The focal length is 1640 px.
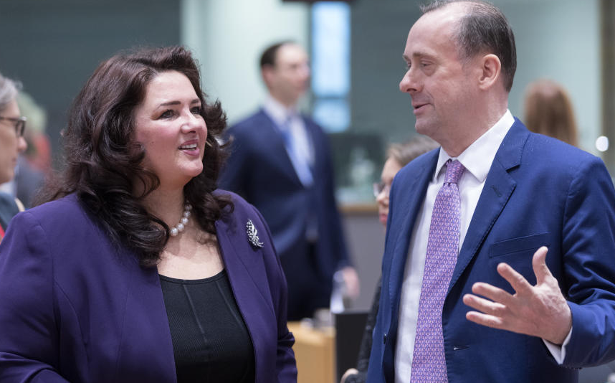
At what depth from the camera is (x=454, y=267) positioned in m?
3.77

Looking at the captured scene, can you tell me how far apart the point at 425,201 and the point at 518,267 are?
23.2 inches

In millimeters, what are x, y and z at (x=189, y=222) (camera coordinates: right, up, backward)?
(-317, -84, -4414)

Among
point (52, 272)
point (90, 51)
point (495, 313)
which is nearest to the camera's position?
point (495, 313)

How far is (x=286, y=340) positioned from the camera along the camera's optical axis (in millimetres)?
4560

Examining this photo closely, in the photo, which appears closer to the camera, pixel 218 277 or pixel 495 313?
pixel 495 313

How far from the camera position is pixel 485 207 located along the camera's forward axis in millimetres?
3675

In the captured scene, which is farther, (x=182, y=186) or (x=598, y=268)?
(x=182, y=186)

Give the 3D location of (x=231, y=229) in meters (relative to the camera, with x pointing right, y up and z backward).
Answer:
(-0.21, -0.10, -4.46)

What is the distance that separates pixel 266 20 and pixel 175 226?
9.94m

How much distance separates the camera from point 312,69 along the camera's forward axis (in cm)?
1415

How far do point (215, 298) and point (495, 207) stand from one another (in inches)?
33.5

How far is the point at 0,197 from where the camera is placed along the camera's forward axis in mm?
5537

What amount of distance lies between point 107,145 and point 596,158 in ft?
4.11

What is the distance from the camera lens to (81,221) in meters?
3.98

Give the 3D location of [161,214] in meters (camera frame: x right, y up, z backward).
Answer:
(-0.39, -0.06, -4.33)

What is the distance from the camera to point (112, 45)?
15258mm

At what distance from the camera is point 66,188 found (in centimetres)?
420

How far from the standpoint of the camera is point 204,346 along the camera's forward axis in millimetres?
3968

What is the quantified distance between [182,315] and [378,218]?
8674 millimetres

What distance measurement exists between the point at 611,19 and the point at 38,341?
10680 mm

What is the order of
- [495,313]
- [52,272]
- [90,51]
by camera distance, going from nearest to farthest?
1. [495,313]
2. [52,272]
3. [90,51]

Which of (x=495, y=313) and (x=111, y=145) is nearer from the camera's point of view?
(x=495, y=313)
